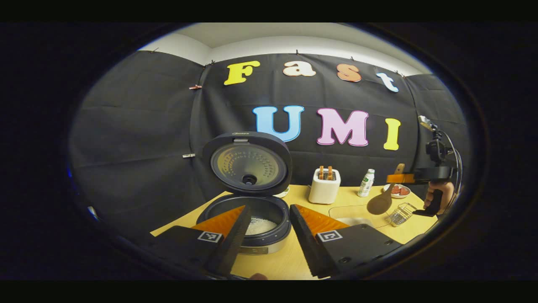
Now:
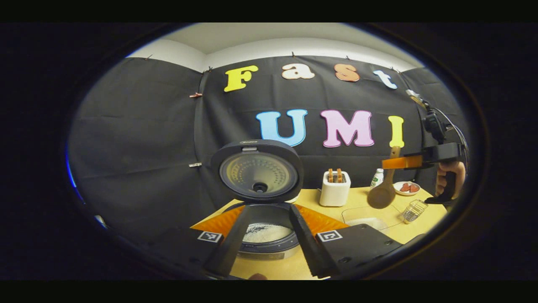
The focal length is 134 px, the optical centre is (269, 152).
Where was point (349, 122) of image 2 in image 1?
[345, 121]
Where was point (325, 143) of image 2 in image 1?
[319, 140]
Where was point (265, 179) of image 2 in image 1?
[255, 171]
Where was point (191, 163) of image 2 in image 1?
[185, 154]
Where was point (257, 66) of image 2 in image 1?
[260, 61]
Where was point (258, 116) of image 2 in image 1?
[255, 110]
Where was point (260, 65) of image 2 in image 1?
[263, 61]
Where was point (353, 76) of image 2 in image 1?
[355, 77]
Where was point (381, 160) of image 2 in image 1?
[374, 161]
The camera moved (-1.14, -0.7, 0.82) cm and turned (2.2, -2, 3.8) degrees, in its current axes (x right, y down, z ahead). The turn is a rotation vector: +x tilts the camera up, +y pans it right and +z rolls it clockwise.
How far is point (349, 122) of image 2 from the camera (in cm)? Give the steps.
In image 1: (345, 121)
Lens distortion: too large to triangulate
Depth ≈ 71.9 cm
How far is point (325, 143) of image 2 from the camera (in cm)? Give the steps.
In image 1: (319, 140)
Lens distortion: small
With the camera's turn undone = (319, 140) rotated by (-2.2, 2, -3.8) degrees = (323, 142)
Parallax in x = 323 - 325 = -2 px, too small to triangulate
Depth ≈ 78.6 cm
